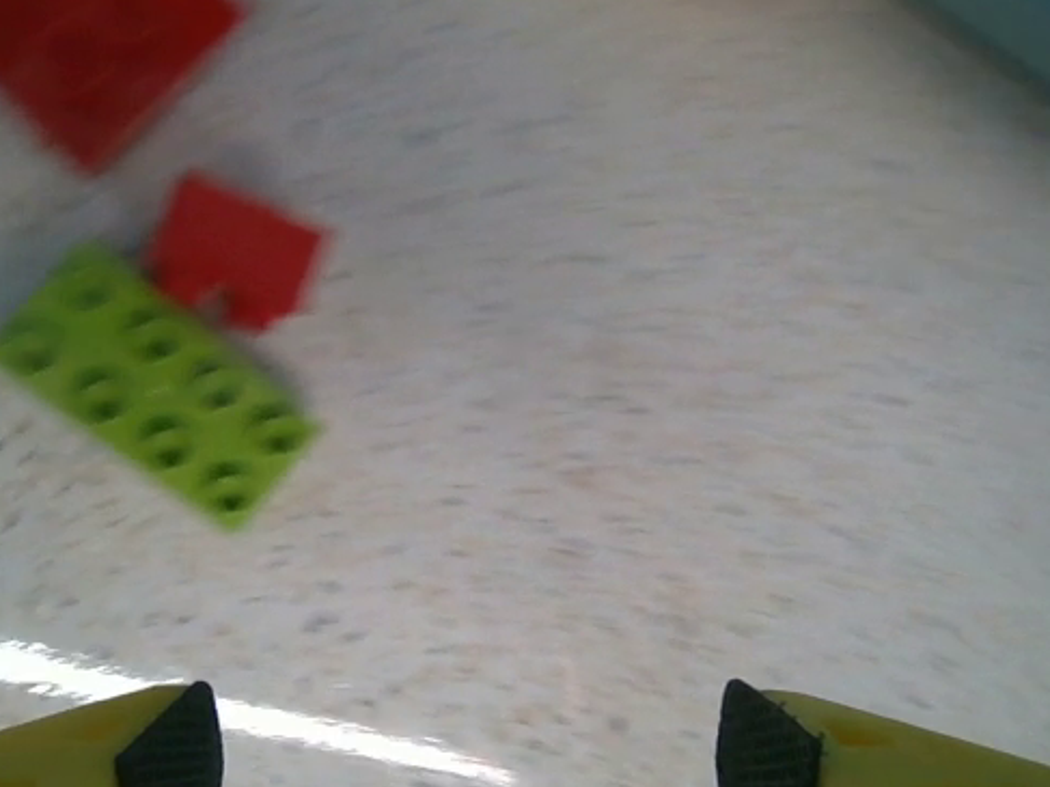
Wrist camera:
[request] Would taping a card over the right half of the image leave the lime green brick at [154, 389] mostly uncovered?
[reply] yes
[request] Which way, left or right, should you tell someone standing in front of the camera and facing it to turn so the small red brick at [233, 249] is straight ahead?
[reply] right
[request] Looking from the bottom of the picture upward, is the small red brick at [233, 249] seen earlier than the lime green brick at [154, 389]?
[reply] no
[request] Taking max over x of the image's centre point and the lime green brick at [154, 389], which would be picked, the centre or the object?
[reply] the centre
